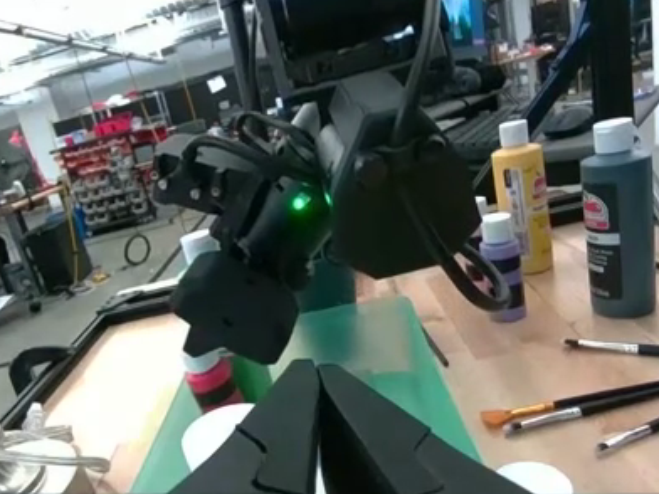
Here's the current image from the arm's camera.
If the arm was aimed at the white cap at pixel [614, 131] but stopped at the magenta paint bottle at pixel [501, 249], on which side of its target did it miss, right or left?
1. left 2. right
1
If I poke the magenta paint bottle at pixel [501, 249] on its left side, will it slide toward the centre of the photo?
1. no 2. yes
1
